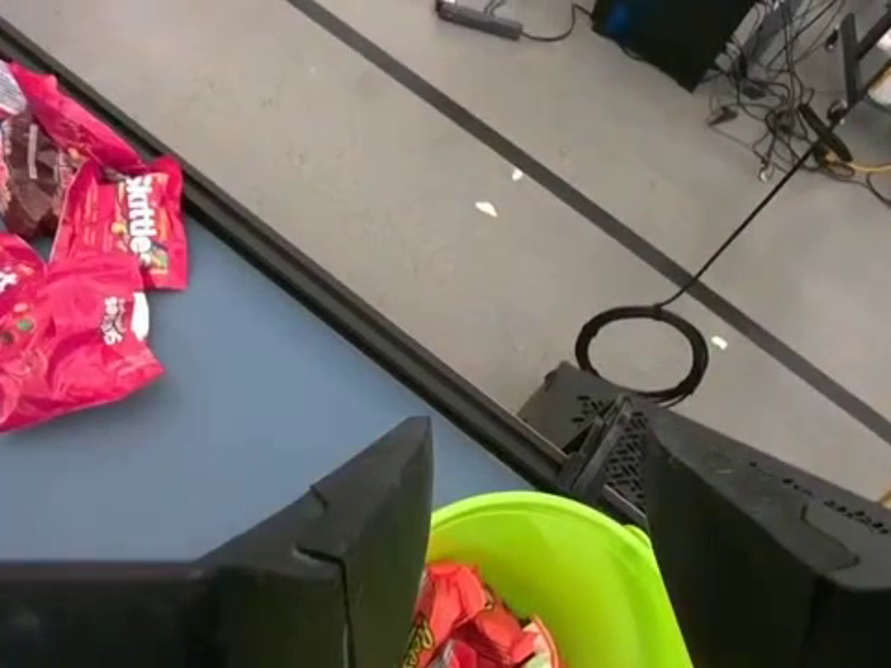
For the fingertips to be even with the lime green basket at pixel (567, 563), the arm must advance 0.111 m.
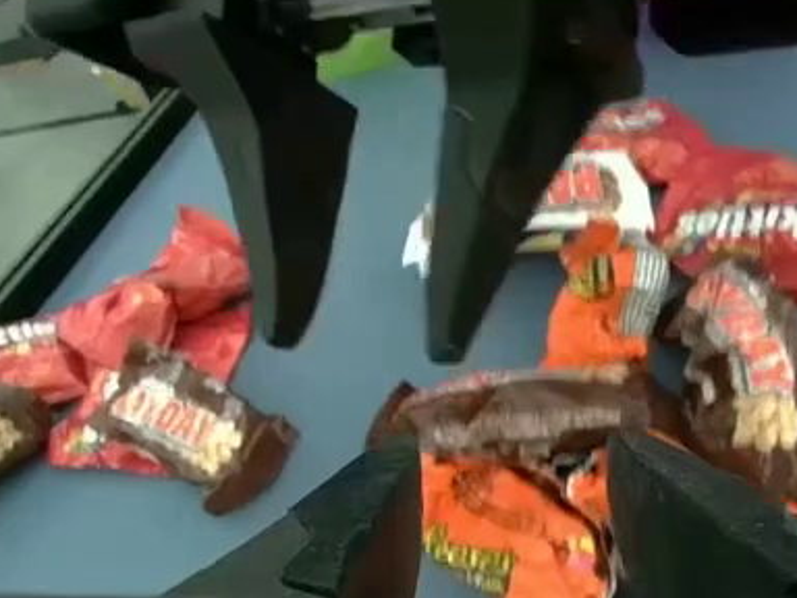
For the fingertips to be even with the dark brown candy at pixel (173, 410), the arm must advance 0.129 m.
